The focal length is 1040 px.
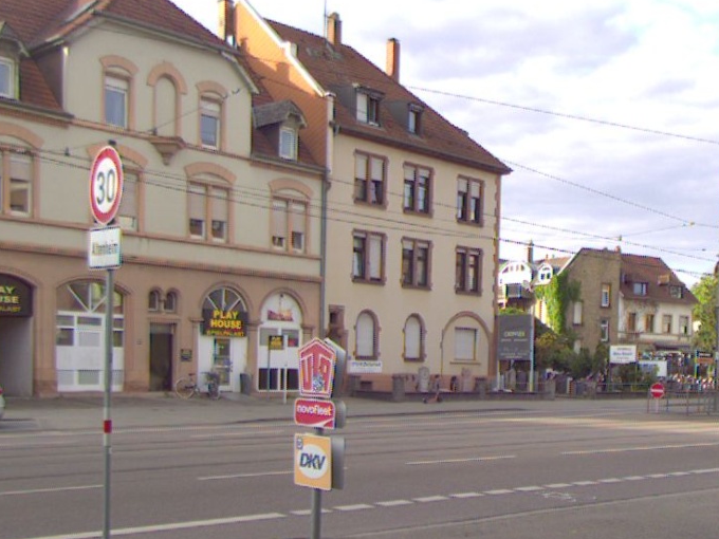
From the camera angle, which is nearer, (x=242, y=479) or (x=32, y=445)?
(x=242, y=479)

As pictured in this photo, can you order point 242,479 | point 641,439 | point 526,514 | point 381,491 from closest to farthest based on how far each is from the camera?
point 526,514 → point 381,491 → point 242,479 → point 641,439

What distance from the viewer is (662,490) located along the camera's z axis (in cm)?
1453

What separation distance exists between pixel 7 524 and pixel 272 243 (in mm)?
32832

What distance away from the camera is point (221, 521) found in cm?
1143

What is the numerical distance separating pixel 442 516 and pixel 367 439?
1014cm

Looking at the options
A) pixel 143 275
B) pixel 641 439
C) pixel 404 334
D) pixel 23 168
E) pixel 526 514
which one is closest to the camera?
pixel 526 514

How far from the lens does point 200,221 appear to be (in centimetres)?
4140

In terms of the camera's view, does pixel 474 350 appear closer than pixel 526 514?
No

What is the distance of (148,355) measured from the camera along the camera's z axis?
131ft

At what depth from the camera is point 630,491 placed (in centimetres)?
1429

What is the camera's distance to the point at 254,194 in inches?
1697

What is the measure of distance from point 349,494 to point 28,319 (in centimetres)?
2524

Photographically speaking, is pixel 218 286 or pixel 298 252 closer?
pixel 218 286

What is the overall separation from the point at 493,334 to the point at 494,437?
101 feet

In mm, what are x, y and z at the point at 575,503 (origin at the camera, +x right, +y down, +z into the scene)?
(2784, 2887, 13001)

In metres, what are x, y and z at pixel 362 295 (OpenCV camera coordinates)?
(0.17, 1.16, 47.16)

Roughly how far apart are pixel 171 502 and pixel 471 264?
135 ft

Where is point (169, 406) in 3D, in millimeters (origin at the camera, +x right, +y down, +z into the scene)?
(-5889, 4140, 32980)

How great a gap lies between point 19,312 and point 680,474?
1039 inches

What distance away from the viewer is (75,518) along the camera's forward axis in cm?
1129

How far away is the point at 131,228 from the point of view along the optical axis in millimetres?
39054

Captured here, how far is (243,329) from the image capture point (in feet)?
140
